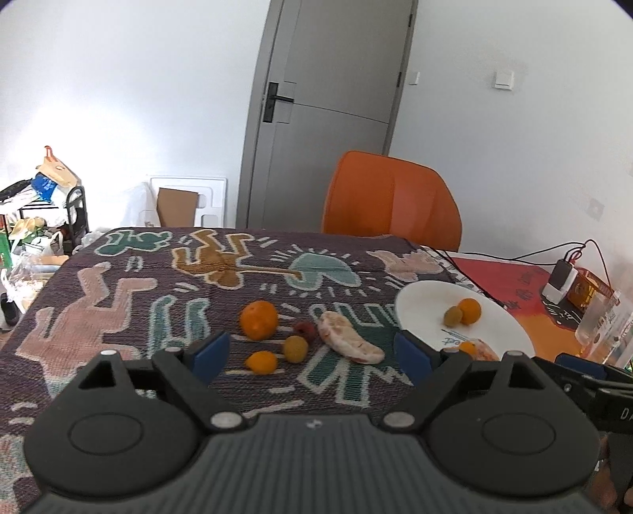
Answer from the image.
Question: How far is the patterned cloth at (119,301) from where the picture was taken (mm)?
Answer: About 298 millimetres

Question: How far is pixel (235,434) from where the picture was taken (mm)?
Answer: About 54 millimetres

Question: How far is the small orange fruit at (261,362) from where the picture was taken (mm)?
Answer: About 254 millimetres

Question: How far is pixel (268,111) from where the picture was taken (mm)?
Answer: About 1465 millimetres

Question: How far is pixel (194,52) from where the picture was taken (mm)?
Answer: About 1187 millimetres

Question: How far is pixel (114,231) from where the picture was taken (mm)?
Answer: About 440 millimetres

